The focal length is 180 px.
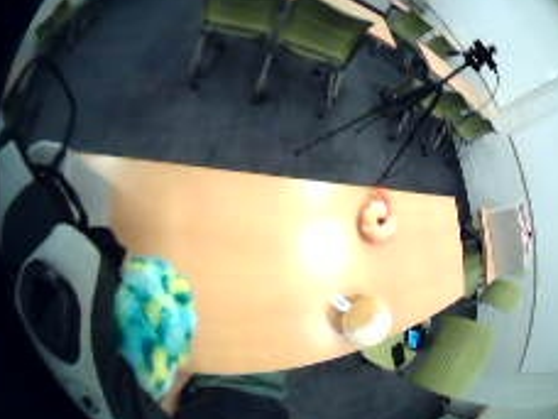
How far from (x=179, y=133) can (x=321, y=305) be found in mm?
1309

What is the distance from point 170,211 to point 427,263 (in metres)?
0.785

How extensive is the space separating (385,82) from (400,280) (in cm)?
273.7

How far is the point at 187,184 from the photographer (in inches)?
15.71

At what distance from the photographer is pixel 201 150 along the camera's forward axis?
3.845ft

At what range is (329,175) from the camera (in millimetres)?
1361

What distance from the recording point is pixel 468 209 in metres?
1.746

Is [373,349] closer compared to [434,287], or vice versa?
[434,287]

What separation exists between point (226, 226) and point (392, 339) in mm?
1017

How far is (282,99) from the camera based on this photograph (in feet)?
4.675

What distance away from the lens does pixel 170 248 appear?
1.195ft

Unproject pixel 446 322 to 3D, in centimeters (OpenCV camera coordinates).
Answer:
(95.7, 71.5, 69.5)

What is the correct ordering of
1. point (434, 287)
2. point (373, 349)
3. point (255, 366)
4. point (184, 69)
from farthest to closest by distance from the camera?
point (184, 69) > point (373, 349) > point (434, 287) > point (255, 366)

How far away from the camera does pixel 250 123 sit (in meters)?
1.302

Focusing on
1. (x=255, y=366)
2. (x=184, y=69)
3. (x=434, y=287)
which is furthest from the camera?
(x=184, y=69)

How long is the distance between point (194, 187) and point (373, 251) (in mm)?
486

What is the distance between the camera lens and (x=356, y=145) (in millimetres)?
1506

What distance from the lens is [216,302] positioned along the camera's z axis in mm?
364

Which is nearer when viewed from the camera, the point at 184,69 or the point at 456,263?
the point at 456,263

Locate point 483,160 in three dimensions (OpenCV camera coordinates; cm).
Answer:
(285.4, -71.6, 152.4)

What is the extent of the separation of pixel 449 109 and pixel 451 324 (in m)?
1.906

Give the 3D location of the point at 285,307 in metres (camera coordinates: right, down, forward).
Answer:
(0.006, 0.220, 0.391)

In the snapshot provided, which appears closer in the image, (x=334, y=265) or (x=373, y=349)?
(x=334, y=265)
